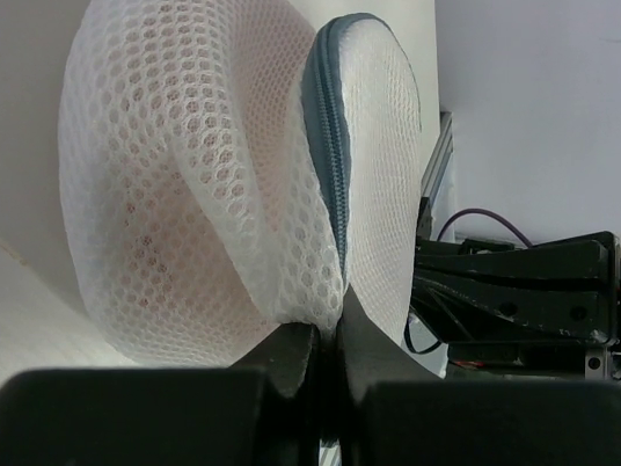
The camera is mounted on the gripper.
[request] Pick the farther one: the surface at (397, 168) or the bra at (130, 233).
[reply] The surface at (397, 168).
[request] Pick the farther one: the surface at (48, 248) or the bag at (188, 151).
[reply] The surface at (48, 248).
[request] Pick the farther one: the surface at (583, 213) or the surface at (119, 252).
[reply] The surface at (583, 213).
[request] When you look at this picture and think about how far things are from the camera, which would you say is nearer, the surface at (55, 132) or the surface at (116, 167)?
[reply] The surface at (116, 167).
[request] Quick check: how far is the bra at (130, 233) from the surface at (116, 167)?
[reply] 0.8 inches.
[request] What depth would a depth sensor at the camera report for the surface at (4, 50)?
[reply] 5.2 inches.
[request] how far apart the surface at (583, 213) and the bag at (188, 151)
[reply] 32.9 inches.
